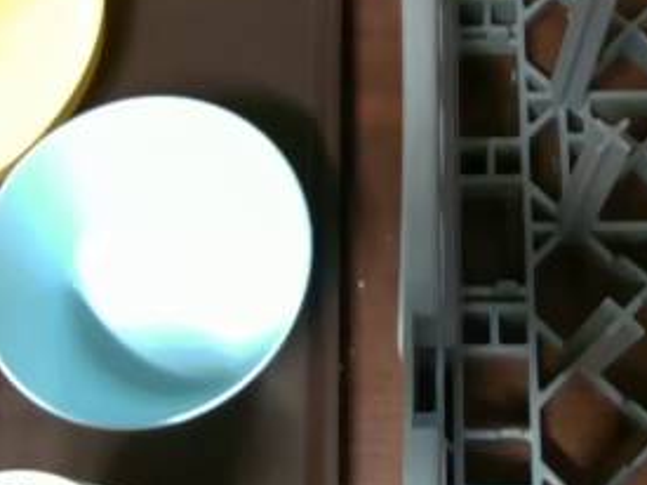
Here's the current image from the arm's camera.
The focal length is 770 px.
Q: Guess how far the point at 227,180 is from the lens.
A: 30.1 centimeters.
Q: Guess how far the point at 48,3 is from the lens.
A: 36.1 centimeters.
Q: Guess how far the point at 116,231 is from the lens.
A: 31.5 centimeters.
